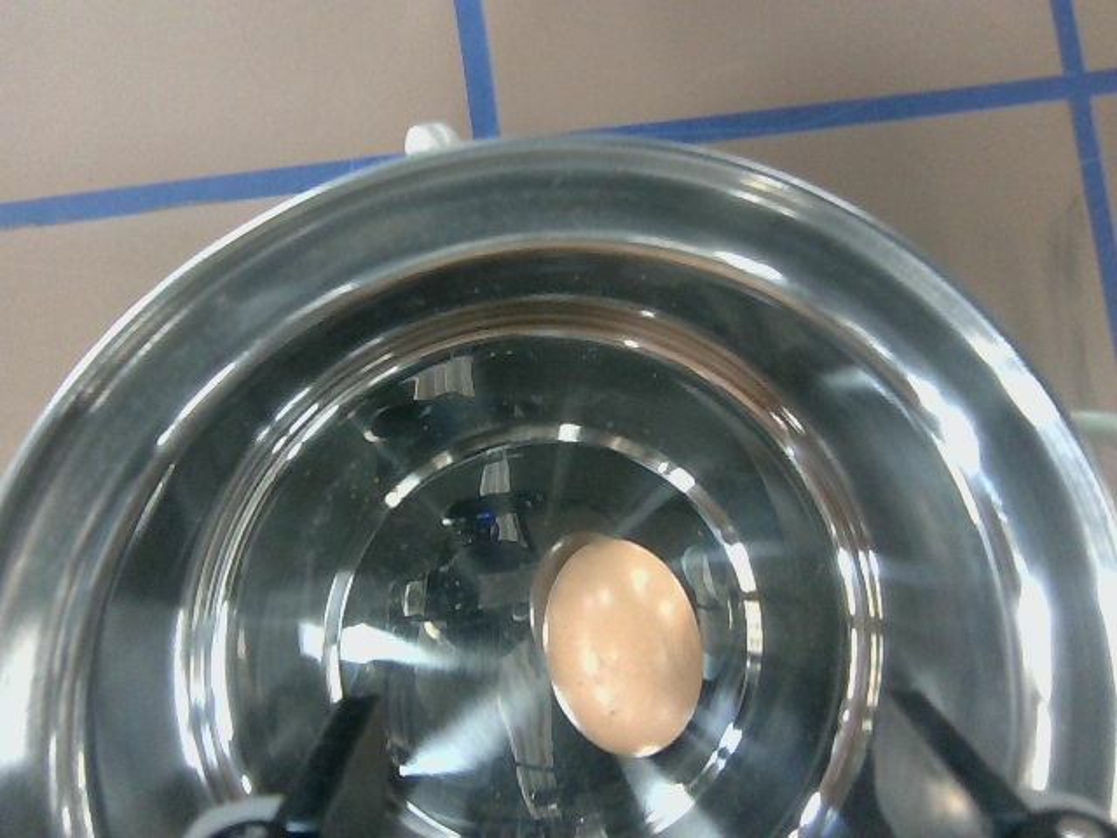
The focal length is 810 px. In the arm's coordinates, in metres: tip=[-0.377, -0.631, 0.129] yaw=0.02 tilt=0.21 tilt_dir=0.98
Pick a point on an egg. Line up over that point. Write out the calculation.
Egg: pixel (622, 645)
Where the gripper would land: (577, 640)
Gap right in the image: about 0.013 m
Gap up in the image: about -0.001 m
Image right, in the arm's axes = (cos(yaw), sin(yaw)) = (cos(0.02), sin(0.02)) = (1.000, 0.020)
Image up, in the arm's axes = (-sin(yaw), cos(yaw)) = (-0.020, 1.000)
Move = gap right * image right + gap up * image up = 0.013 * (1.000, 0.020) + (-0.001) * (-0.020, 1.000) = (0.013, -0.001) m
New position = tip + move = (-0.377, -0.631) + (0.013, -0.001) = (-0.364, -0.632) m
Length of the move = sqrt(0.013^2 + (-0.001)^2) = 0.013 m
Already lined up (within 0.02 m)? 0.013 < 0.02, so yes
